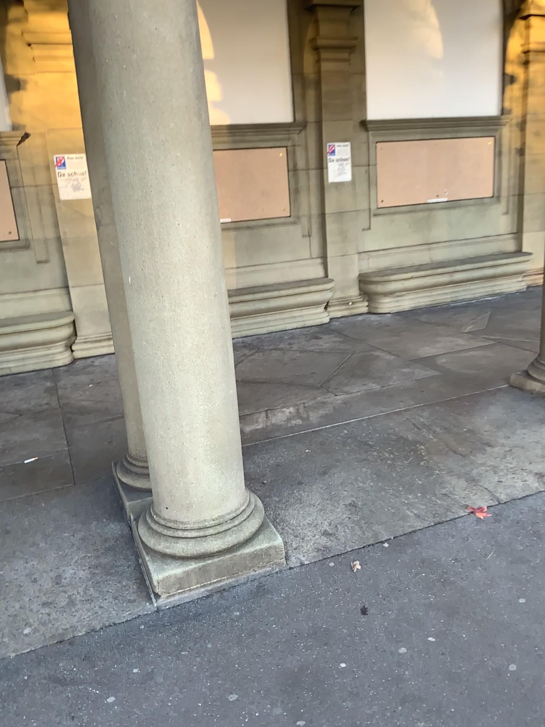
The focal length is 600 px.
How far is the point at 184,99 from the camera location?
7.04 ft

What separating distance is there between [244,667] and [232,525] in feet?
2.03

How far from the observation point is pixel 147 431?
2.52 m

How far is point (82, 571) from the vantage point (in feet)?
8.69

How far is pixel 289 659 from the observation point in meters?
2.09

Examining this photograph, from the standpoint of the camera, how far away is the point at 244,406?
4.46 metres

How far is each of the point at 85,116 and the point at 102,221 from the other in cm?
41

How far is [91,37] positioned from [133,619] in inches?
85.4

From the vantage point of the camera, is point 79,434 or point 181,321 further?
point 79,434

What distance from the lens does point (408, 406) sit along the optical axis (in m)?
4.25

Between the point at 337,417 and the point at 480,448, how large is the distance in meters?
0.98

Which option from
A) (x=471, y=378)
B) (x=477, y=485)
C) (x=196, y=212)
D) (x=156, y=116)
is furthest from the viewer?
(x=471, y=378)

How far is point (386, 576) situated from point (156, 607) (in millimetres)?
941

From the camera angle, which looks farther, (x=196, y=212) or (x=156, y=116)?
(x=196, y=212)

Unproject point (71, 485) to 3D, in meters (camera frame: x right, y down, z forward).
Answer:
(-1.15, 0.74, 3.44)

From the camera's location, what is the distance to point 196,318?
2.33 meters

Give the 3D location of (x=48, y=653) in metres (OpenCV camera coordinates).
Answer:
(-0.82, 1.09, 2.20)

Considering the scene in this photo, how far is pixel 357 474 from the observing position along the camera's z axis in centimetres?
335

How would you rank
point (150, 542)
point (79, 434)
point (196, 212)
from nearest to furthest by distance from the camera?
point (196, 212)
point (150, 542)
point (79, 434)

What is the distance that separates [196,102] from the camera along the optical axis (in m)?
2.18

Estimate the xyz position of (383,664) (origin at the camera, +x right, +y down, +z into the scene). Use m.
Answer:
(0.38, 1.05, 2.05)

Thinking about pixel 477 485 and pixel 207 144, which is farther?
pixel 477 485

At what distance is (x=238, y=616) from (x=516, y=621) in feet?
3.37
